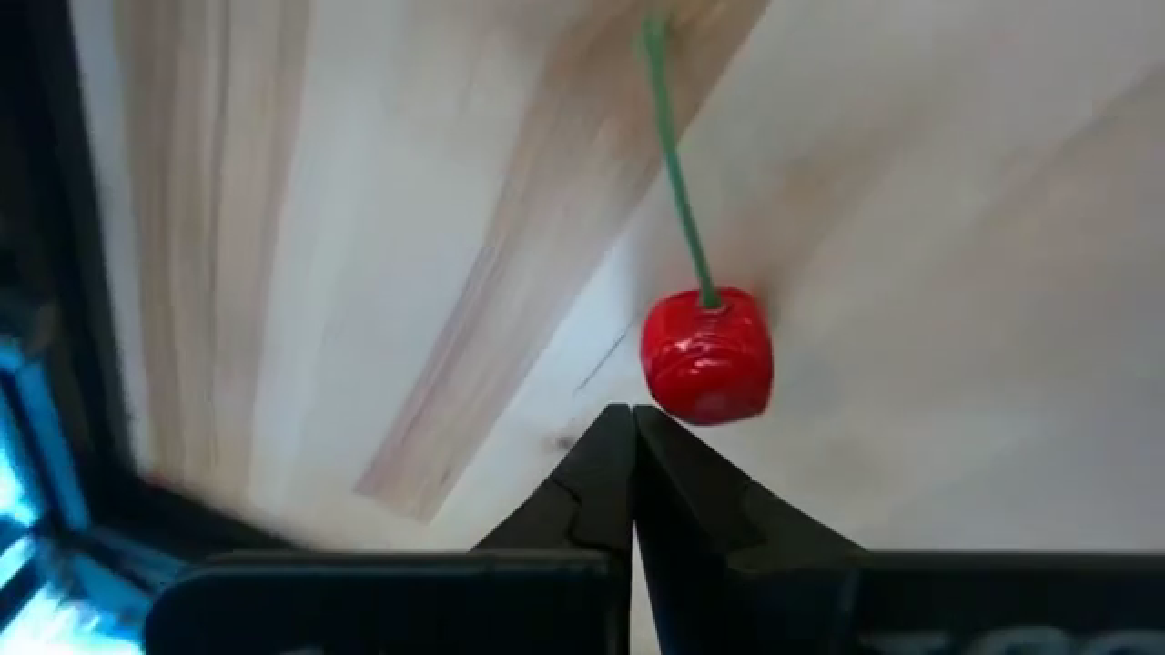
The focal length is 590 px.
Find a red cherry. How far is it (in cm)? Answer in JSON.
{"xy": [705, 346], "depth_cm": 9.6}
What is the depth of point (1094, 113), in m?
0.078
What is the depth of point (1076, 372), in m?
0.103
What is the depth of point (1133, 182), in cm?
8.2
